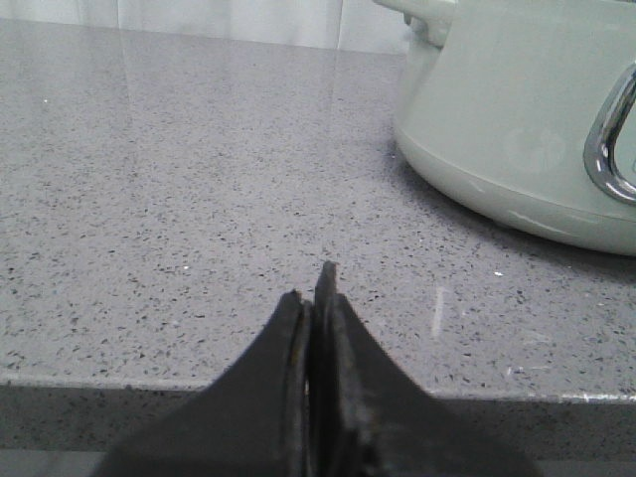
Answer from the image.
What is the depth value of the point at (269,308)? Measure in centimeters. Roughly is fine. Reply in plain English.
Roughly 21 cm.
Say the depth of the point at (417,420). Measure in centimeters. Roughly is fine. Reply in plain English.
6 cm.
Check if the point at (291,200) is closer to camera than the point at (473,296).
no
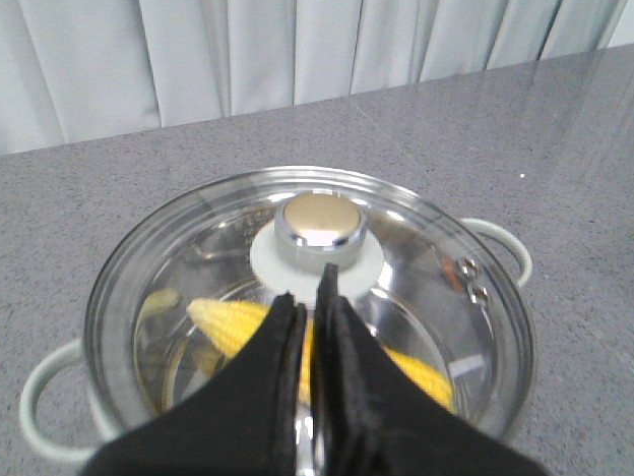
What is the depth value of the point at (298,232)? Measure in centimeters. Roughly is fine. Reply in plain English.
Roughly 23 cm.
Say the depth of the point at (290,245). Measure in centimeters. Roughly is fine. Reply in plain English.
24 cm.
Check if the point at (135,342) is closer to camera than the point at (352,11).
yes
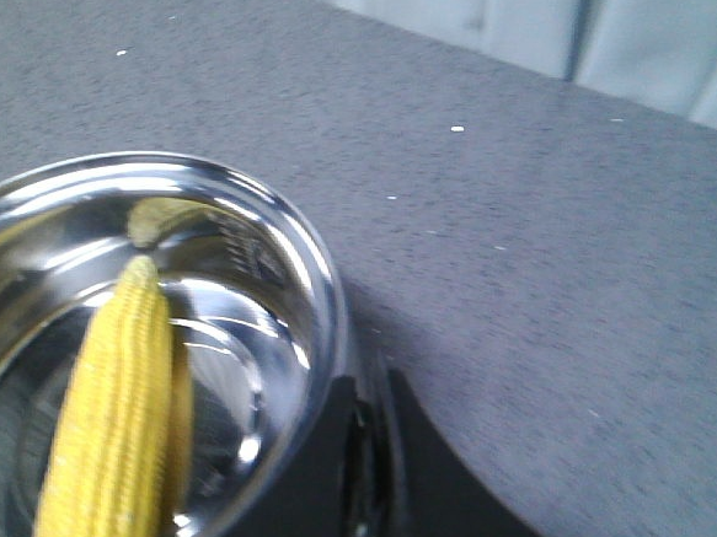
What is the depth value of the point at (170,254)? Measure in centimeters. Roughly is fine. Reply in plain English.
Roughly 36 cm.
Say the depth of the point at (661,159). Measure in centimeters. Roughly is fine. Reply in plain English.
49 cm.
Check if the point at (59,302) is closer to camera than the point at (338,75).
yes
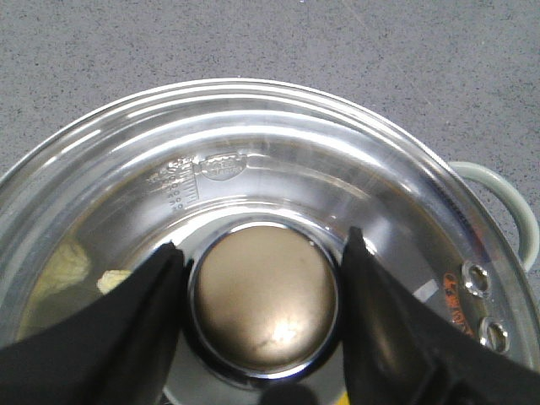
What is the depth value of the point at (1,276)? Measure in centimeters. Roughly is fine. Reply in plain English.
Roughly 18 cm.
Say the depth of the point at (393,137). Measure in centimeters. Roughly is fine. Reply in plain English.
22 cm.
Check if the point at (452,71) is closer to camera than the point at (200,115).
no
